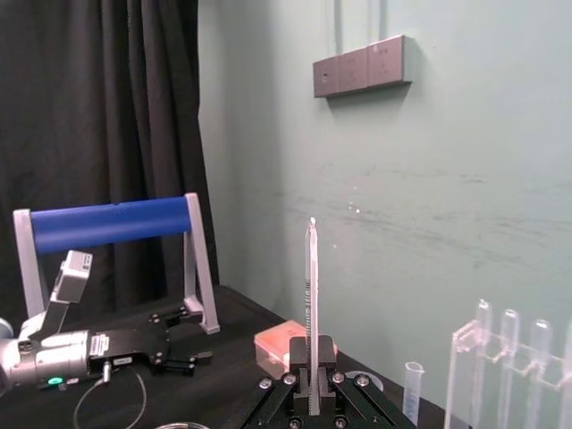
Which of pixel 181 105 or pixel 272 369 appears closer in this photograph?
pixel 272 369

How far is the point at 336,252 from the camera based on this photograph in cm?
98.4

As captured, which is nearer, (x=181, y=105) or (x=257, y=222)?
(x=181, y=105)

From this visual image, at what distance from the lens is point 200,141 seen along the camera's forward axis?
40.83 inches

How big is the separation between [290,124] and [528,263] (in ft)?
2.306

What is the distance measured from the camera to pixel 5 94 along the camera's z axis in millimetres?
1059

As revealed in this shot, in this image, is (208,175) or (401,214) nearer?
(401,214)

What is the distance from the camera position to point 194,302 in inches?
31.69

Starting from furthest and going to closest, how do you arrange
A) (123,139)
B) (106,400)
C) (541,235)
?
(123,139) > (541,235) > (106,400)

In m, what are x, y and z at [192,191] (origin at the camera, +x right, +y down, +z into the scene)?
(-0.280, -0.083, 1.019)

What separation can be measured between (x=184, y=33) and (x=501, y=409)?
1152 millimetres

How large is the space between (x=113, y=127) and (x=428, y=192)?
92.3 centimetres

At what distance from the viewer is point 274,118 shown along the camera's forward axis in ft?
3.632

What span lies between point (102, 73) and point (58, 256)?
23.55 inches

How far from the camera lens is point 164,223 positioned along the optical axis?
66.9cm

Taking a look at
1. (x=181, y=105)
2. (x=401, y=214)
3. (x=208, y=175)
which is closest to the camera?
(x=401, y=214)

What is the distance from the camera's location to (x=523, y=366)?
0.295 metres

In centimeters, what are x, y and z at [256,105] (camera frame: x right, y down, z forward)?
(-10.8, -38.1, 117.0)

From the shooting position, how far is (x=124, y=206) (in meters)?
0.638

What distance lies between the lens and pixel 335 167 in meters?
0.934

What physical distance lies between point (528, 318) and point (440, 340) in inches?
7.73

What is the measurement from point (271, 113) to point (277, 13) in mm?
279

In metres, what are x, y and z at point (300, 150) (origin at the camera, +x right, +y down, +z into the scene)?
(0.033, -0.205, 1.035)
